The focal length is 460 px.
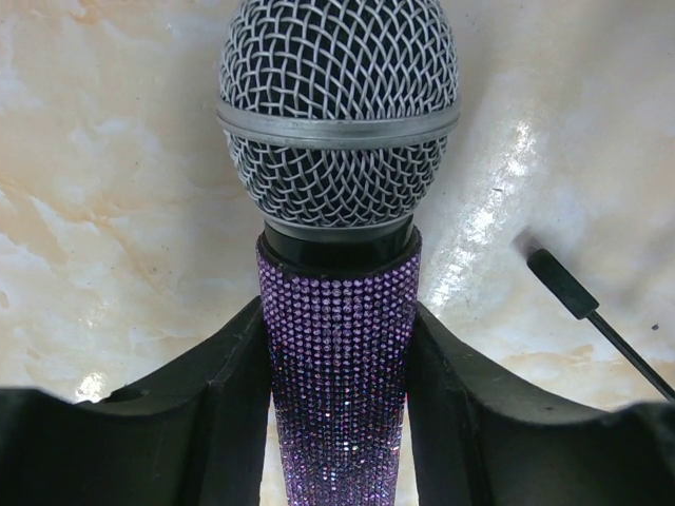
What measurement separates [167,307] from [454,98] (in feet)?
0.373

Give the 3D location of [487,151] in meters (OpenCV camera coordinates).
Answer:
(0.042, -0.029, 0.127)

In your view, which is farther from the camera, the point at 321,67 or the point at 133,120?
the point at 133,120

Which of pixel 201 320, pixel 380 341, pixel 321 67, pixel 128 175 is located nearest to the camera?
pixel 321 67

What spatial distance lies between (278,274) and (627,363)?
13.6 centimetres

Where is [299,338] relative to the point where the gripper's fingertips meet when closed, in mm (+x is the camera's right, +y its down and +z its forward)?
(-9, 1, -44)

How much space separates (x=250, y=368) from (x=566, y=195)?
102 mm

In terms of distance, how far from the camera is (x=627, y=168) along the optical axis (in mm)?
129

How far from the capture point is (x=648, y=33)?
0.113 meters

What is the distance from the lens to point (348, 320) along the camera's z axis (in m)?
0.101

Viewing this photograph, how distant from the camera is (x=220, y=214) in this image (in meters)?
0.137

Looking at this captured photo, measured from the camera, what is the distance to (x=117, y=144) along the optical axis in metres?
0.128

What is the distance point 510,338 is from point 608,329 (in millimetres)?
30

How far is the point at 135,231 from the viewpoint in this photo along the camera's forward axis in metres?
0.140

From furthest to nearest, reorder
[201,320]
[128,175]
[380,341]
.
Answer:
[201,320] > [128,175] > [380,341]

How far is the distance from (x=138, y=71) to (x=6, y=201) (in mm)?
60

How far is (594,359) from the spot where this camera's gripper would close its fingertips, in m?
0.094

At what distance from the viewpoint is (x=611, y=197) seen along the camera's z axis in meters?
0.133

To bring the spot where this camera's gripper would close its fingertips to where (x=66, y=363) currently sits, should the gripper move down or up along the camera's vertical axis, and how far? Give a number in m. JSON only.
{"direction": "down", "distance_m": 0.021}

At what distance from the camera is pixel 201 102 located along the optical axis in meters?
0.122

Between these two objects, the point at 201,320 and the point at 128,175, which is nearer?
the point at 128,175

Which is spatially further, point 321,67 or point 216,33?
point 216,33

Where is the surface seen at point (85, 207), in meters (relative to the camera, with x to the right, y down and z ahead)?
(-0.076, -0.014, 0.136)

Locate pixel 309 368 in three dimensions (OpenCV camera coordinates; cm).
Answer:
(-0.7, 2.7, 10.8)

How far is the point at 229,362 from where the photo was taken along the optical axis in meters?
0.093

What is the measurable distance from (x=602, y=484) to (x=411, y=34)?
2.74 inches

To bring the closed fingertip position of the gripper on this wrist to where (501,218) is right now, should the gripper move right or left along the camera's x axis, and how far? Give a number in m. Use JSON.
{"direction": "right", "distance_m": 0.049}
